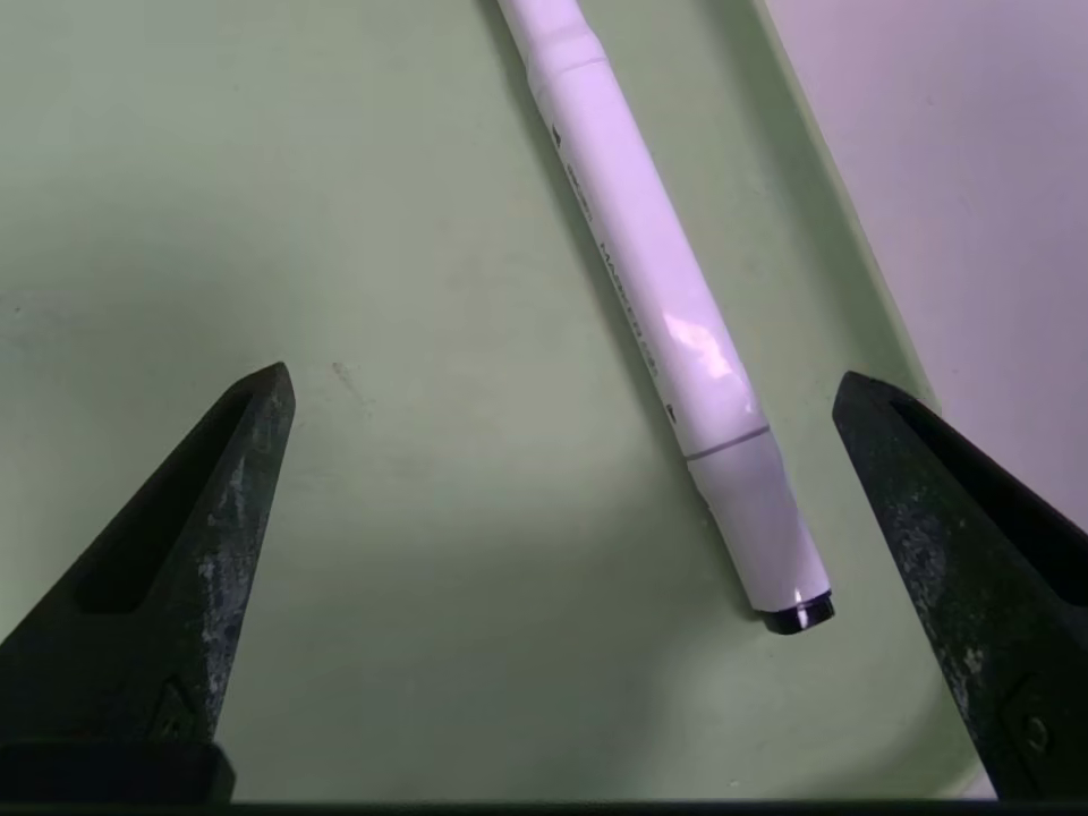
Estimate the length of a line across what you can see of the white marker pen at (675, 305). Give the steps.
Actual size ≈ 1.7 cm
Edges: (630, 325), (710, 290)
Apparent size = √((710 - 630)² + (325 - 290)²) = 87 px
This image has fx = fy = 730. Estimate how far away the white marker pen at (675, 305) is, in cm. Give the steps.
Distance = focal length · actual size / apparent size = 730 · 1.7 / 87 = 14.3 cm
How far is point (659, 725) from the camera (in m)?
0.14
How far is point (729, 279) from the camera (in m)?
0.16
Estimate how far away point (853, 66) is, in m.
0.17
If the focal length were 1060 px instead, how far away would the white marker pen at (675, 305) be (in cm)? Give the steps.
Distance = focal length · actual size / apparent size = 1060 · 1.7 / 87 = 20.7 cm
